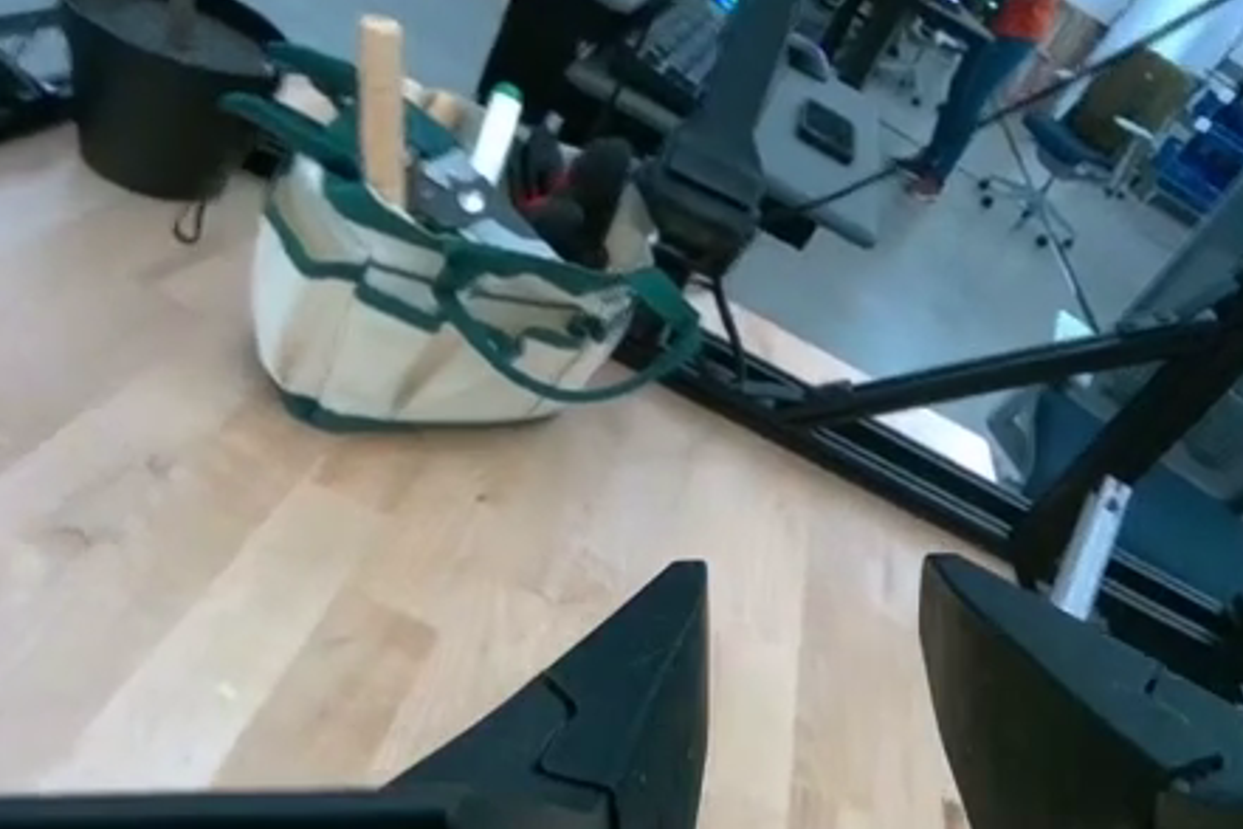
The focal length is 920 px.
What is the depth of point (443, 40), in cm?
314.2
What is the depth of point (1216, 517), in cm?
184.0
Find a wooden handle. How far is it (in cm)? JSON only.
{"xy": [381, 29], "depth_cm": 35.5}
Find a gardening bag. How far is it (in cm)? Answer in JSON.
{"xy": [429, 322], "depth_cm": 43.1}
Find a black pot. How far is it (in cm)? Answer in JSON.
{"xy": [162, 142], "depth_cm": 51.8}
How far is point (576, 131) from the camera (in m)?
0.897
